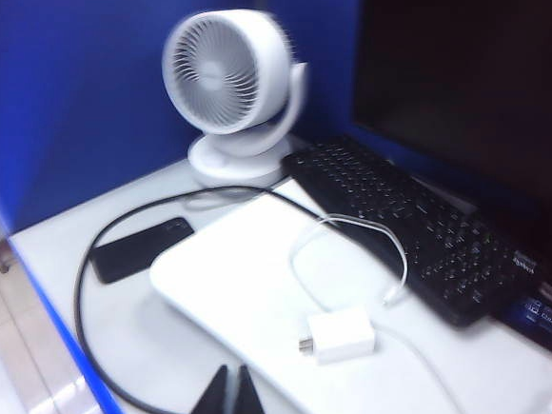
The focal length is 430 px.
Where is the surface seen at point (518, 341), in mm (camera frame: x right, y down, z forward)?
(282, 156, 509)

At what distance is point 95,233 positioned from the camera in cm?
73.5

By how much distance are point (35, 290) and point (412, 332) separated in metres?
0.548

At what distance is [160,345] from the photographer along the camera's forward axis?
568 mm

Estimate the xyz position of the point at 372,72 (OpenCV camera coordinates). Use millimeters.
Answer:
(130, -181, 584)

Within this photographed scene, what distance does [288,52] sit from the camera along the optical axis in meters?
0.692

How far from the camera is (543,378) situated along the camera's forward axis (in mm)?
473

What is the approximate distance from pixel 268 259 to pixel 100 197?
1.253 feet

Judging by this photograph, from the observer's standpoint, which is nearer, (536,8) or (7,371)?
(536,8)

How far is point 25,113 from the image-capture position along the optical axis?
2.137ft

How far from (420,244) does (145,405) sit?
1.308ft

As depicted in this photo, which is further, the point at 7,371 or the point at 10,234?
the point at 10,234

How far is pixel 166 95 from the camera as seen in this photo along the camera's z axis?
0.797 metres

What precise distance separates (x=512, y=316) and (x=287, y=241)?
305 millimetres

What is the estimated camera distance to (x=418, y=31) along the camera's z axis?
0.506 m

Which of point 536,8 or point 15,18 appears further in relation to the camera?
point 15,18

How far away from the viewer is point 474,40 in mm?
462
